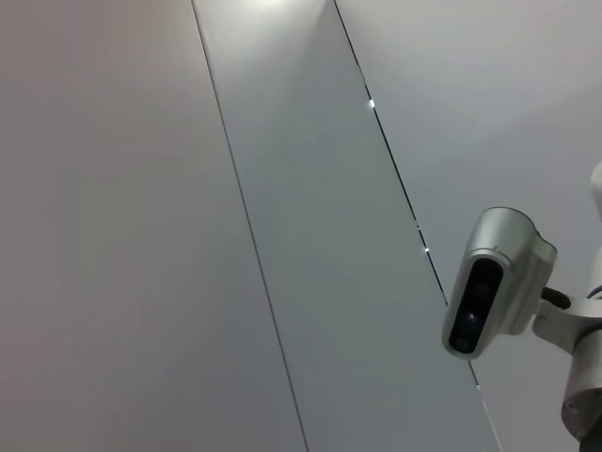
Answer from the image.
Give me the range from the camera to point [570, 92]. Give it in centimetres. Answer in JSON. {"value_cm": 84.3}
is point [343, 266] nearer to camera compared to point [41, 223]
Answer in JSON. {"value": false}
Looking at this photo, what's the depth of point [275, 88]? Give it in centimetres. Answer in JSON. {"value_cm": 85.7}
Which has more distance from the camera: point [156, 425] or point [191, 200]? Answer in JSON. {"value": "point [191, 200]"}
